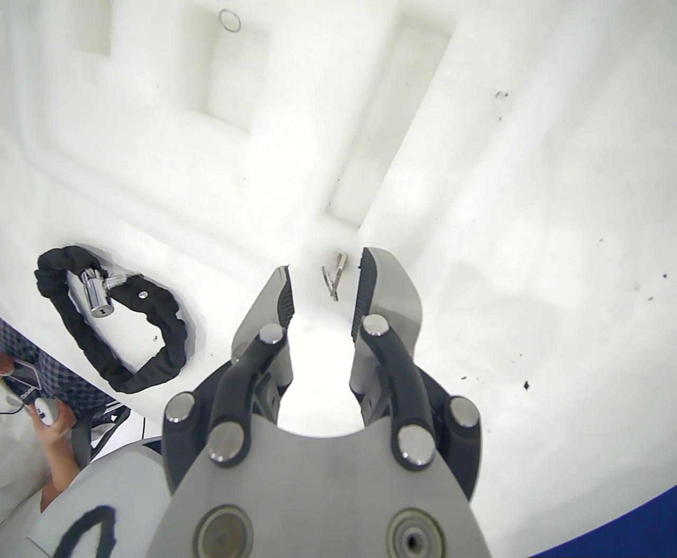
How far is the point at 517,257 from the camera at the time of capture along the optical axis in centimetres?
14.5

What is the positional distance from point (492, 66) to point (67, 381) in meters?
0.941

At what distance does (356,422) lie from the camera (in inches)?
9.73

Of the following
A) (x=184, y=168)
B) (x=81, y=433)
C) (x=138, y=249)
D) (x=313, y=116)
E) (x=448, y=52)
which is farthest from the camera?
(x=81, y=433)

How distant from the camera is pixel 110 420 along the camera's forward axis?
753 mm

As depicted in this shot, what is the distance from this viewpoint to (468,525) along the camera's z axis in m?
0.046

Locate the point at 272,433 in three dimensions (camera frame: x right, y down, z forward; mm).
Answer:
(-14, 40, 61)

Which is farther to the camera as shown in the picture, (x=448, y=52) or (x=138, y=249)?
(x=138, y=249)

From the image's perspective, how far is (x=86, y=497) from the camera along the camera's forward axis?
0.347 meters

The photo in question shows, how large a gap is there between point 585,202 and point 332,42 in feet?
0.493

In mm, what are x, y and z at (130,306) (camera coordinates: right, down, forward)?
(-183, 35, 227)

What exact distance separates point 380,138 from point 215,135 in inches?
3.60

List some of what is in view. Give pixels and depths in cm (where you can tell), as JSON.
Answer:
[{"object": "black chain lock", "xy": [168, 317]}, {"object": "foam tray", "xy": [131, 158], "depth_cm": 16.2}, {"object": "small metal key", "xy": [331, 281]}]

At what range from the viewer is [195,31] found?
0.386 feet

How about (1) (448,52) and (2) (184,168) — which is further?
(2) (184,168)

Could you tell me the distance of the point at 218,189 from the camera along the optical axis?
0.508ft

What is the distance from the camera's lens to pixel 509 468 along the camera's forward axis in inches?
8.48

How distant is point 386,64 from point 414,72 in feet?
0.041
